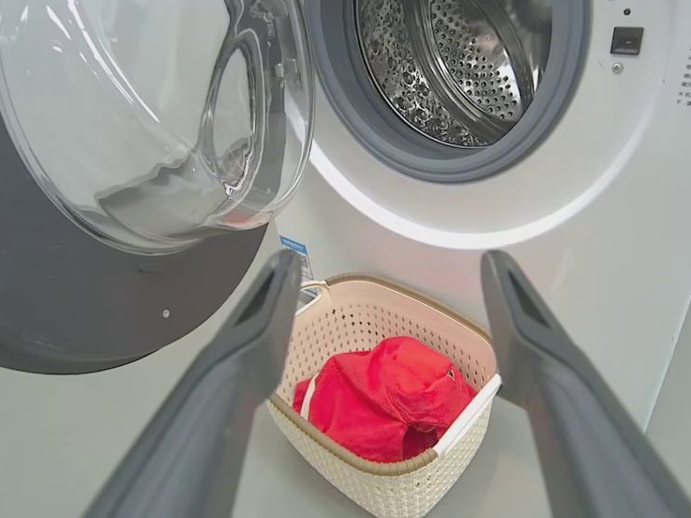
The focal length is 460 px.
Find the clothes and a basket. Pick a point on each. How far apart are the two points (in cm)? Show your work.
Clothes: at (383, 396), depth ≈ 42.3 cm
Basket: at (383, 485), depth ≈ 37.0 cm
Offset across the image ≈ 5.6 cm
Depth offset = 42.3 - 37.0 = 5.3 cm
Straight-line distance = √(offset across the image² + depth offset²) = √(5.6² + 5.3²) = 7.7 cm
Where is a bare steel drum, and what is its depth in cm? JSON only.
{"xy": [467, 25], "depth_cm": 37.6}
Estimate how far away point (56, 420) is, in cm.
59.3
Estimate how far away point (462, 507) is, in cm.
44.6
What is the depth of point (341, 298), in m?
0.572
